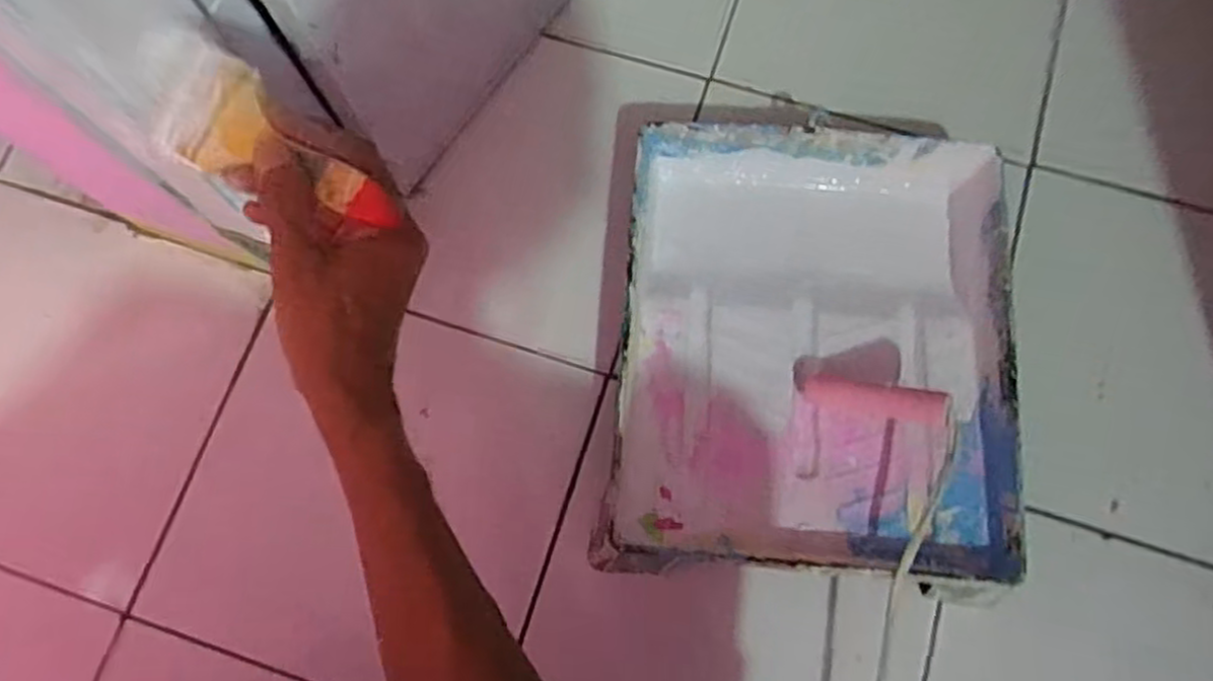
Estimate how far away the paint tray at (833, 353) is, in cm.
61.1
